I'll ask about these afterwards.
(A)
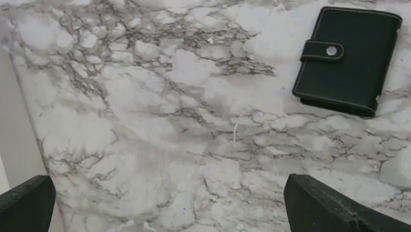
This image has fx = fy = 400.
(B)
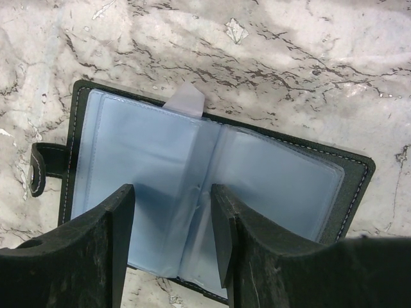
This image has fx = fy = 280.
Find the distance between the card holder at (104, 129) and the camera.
Roughly 14.4 centimeters
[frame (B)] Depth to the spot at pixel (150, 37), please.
Roughly 14.2 centimeters
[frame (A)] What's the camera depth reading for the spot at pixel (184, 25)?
Roughly 48.7 centimeters
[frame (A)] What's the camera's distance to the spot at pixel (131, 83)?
Roughly 48.0 centimeters
